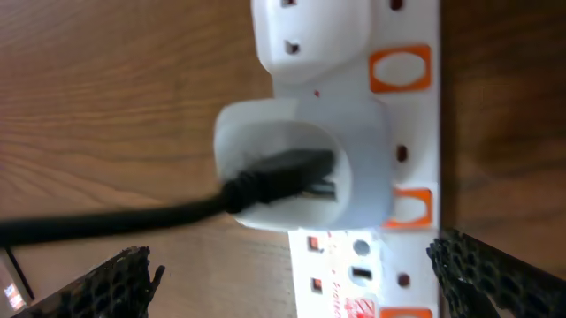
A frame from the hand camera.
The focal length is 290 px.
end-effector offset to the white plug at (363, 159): right by 0.02 m, up by 0.04 m, forward by 0.01 m
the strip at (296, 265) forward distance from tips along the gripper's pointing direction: 0.04 m
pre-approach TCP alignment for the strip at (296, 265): right by 0.01 m, down by 0.04 m
